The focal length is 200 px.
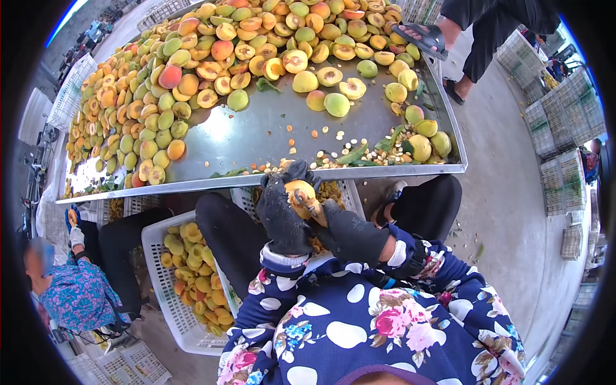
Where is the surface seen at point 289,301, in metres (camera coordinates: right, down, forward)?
(-0.037, 0.178, 0.278)

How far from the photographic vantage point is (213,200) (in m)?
0.38

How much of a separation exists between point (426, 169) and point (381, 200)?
1.457 ft

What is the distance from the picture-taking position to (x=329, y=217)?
28.0cm

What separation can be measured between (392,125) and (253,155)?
1.175 ft

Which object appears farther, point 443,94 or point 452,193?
point 443,94

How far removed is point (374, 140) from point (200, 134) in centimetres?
45.3

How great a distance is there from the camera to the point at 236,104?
1.507ft

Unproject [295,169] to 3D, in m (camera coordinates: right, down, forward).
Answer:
(-0.025, -0.030, 0.290)

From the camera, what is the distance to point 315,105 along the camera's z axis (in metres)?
0.45

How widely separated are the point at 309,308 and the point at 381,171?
291mm

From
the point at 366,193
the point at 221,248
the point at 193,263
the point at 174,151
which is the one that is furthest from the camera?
the point at 366,193

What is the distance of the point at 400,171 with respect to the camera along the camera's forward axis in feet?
1.26

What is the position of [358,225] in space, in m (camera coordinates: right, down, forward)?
(0.064, 0.051, 0.273)

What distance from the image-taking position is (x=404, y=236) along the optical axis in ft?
0.85

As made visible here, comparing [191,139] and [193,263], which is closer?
[191,139]

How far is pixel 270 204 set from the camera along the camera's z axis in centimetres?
26.5

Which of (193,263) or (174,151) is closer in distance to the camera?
(174,151)

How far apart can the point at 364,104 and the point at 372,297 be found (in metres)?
0.44

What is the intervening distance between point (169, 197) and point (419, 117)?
3.304 feet

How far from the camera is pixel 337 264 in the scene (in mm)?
367

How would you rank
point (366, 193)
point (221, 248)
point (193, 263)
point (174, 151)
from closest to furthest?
point (221, 248) → point (174, 151) → point (193, 263) → point (366, 193)

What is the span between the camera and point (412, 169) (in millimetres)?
385
